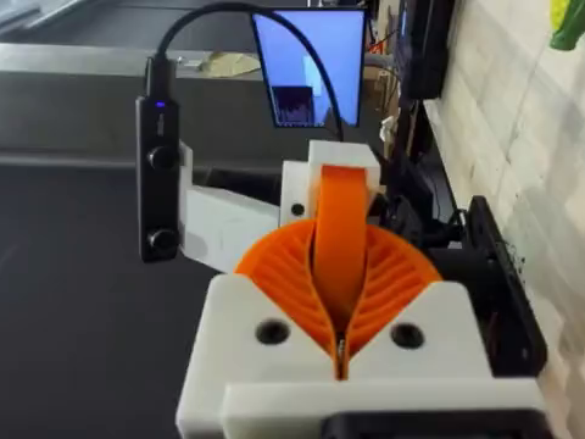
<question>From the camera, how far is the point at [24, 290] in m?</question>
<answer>Around 2.77 m.</answer>
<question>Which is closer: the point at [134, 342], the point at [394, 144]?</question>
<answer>The point at [394, 144] is closer to the camera.</answer>
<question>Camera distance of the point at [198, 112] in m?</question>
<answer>Roughly 3.33 m.</answer>
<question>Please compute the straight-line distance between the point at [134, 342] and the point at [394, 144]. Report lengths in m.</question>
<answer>It comes to 1.74 m.</answer>
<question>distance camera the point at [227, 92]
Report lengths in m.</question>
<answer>It's roughly 3.20 m from the lens.</answer>
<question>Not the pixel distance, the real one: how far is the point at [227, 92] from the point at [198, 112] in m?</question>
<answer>0.29 m or so.</answer>
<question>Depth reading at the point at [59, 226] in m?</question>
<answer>The camera is 3.16 m from the point at [59, 226].</answer>
